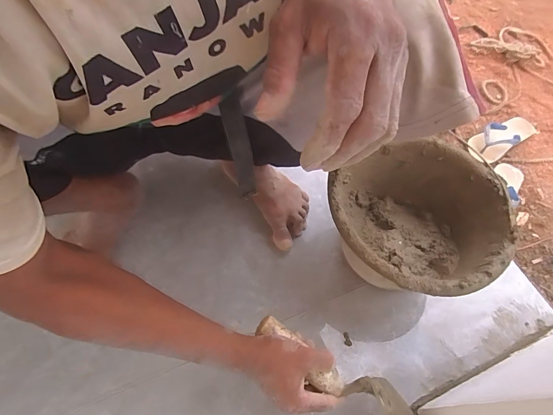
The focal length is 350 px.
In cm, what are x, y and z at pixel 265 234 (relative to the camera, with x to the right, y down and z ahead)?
(-2.0, 4.9, 64.0)

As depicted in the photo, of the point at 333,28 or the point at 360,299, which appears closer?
the point at 333,28

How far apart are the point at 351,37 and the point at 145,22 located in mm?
118

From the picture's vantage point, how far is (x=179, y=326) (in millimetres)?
377

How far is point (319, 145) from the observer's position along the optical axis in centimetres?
20.4

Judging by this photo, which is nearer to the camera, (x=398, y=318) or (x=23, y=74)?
(x=23, y=74)

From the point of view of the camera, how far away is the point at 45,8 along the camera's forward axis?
16.7 cm

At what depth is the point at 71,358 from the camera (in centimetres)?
51.8

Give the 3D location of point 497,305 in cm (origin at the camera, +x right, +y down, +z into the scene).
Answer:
(37.4, 16.7, 60.1)

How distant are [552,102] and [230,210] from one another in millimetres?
1211

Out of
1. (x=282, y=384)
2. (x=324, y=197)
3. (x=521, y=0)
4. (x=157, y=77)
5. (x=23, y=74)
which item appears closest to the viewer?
(x=23, y=74)

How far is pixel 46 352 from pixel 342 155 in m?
0.546

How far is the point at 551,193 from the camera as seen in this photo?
101.2cm

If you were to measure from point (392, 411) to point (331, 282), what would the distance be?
0.223 metres

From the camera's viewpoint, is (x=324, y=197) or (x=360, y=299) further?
(x=324, y=197)

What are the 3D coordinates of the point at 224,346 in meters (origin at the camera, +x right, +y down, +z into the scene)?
(-0.059, 0.156, 0.397)

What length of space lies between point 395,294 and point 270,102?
477 millimetres

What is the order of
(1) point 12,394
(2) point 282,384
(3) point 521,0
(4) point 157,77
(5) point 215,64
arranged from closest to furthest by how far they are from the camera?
(4) point 157,77 < (5) point 215,64 < (2) point 282,384 < (1) point 12,394 < (3) point 521,0

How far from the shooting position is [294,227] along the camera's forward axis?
0.637m

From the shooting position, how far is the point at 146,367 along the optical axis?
0.513 m

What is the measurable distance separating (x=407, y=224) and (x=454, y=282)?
0.580 ft

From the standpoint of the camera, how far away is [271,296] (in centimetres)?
58.2

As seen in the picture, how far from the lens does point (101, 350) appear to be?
52.2cm
